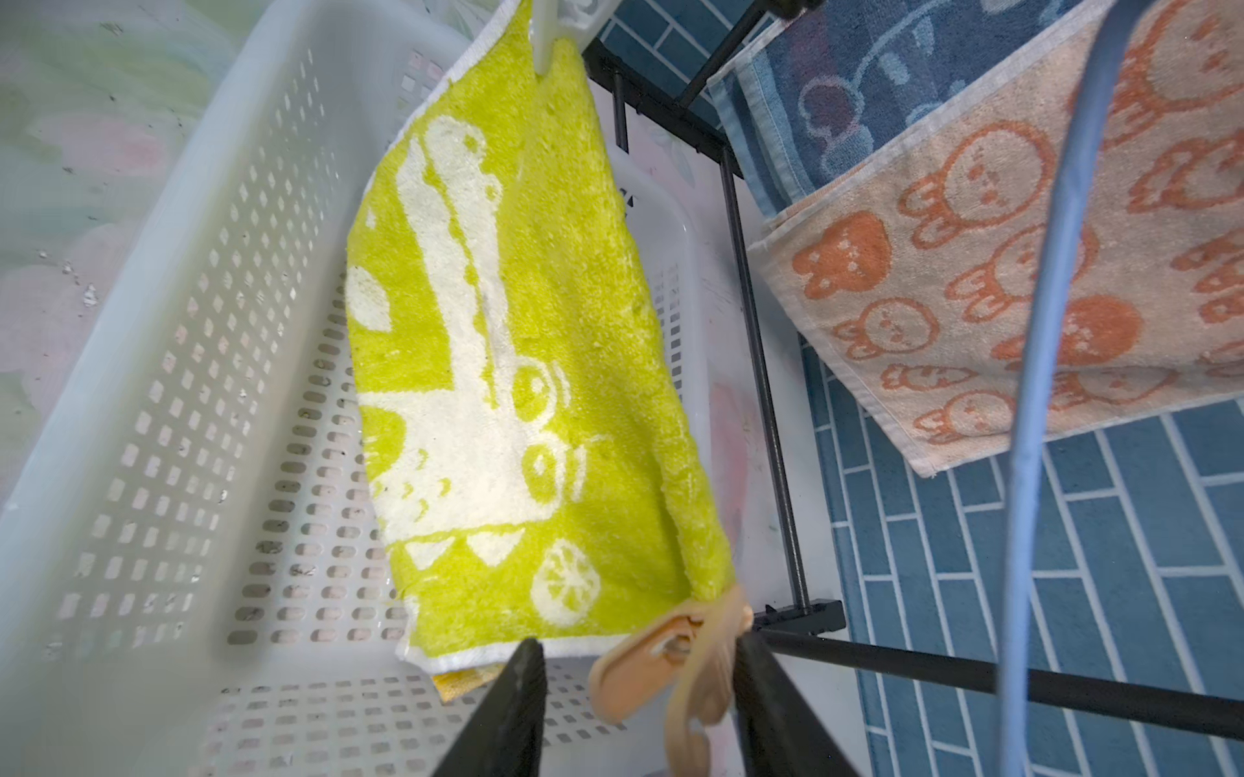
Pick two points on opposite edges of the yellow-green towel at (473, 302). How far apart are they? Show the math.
Real size ≈ 23.4 cm
Opposite edges: (416, 112), (580, 655)
Size in pixels = √((580 − 416)² + (655 − 112)²) = 567 px
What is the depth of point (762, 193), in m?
0.401
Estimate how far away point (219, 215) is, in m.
0.165
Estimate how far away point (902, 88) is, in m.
0.307
